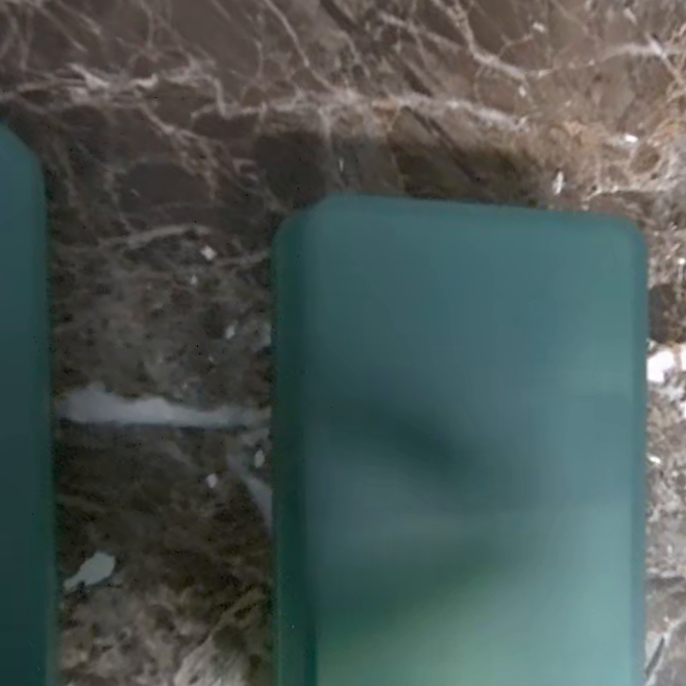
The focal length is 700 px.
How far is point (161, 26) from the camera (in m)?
0.126
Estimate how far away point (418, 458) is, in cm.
11.7
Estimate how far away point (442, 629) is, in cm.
11.9
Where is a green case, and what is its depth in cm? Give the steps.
Pixel: (461, 319)
Opposite edges: (278, 606), (641, 608)
Size in the image = √((641 - 278)² + (608 - 606)²) = 363 px
Actual size ≈ 6.7 cm
Depth = focal length × actual size / size in the image = 700 × 6.7 / 363 = 12.9 cm
